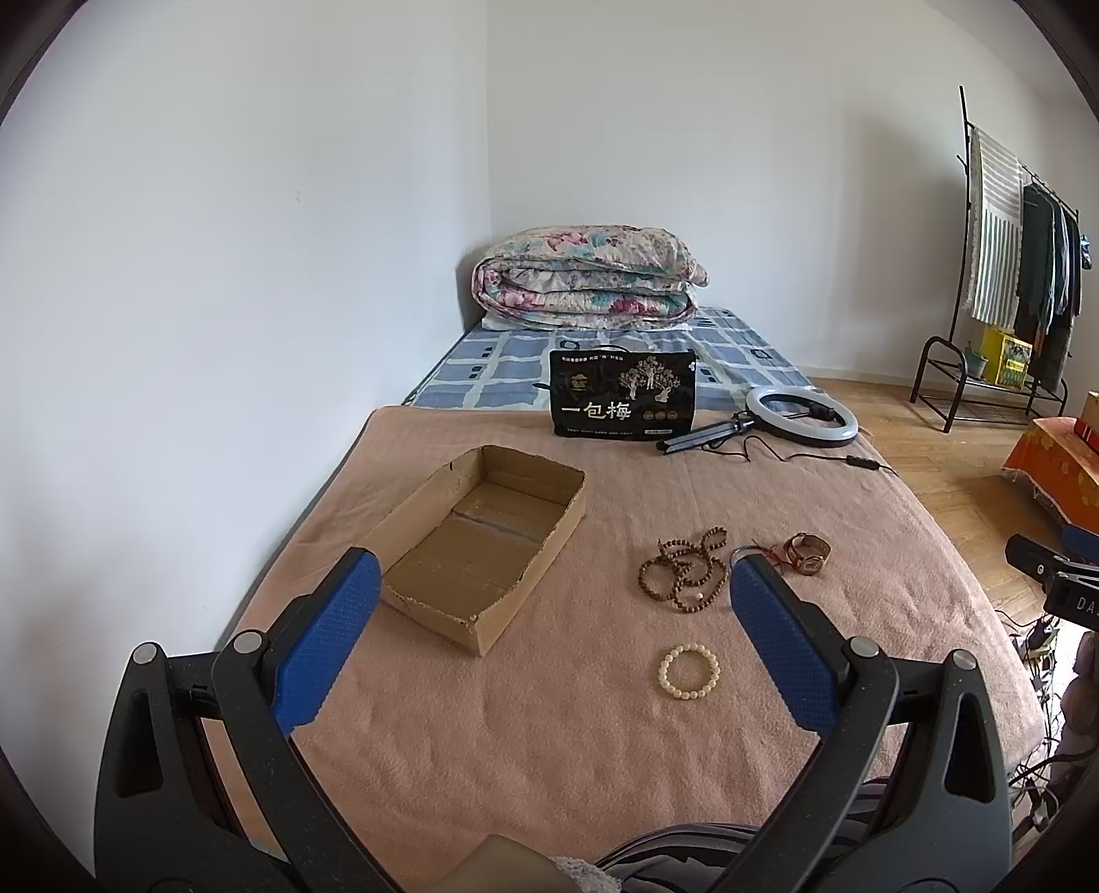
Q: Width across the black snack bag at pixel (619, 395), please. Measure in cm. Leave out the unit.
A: 14.7
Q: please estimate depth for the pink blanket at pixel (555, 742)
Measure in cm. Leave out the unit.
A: 28.6
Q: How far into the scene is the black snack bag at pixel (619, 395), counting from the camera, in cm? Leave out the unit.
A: 68.0
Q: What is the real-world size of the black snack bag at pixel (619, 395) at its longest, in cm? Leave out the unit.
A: 23.6
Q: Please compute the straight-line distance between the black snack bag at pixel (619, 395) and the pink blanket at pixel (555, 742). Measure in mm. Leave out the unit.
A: 519
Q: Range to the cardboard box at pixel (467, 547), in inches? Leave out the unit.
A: 19.3
